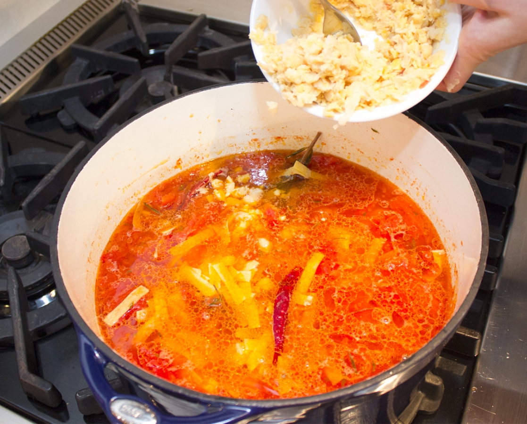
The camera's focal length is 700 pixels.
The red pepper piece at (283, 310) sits 497 millimetres from the camera.
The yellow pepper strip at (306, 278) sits 515 millimetres from the camera.
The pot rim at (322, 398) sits 370 millimetres from the camera.
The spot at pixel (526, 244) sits 522 millimetres from the camera.
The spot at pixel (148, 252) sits 546 millimetres from the camera.
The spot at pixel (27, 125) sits 607 millimetres from the camera.
